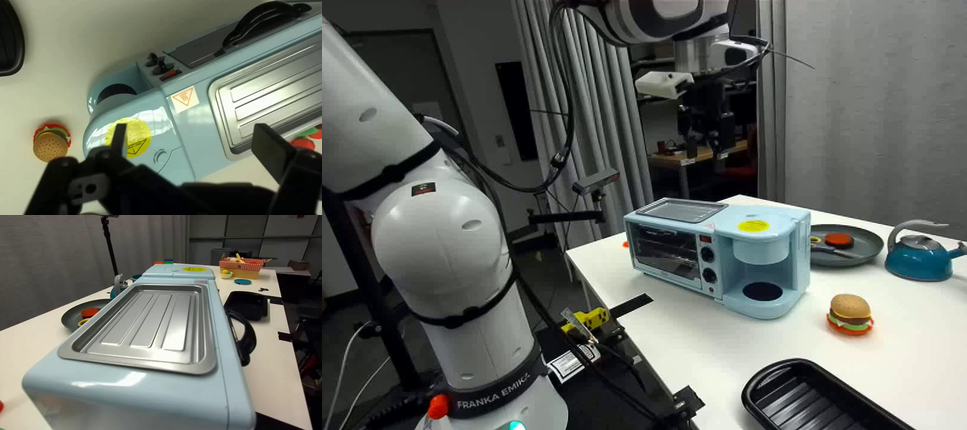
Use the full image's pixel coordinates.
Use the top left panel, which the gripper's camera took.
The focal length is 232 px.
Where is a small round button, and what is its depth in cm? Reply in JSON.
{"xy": [163, 158], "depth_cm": 34.4}
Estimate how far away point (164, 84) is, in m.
0.313
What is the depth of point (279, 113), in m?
0.365
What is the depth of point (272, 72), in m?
0.334
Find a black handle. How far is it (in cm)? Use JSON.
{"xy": [266, 18], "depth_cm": 32.0}
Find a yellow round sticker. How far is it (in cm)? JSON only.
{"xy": [139, 135], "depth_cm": 32.4}
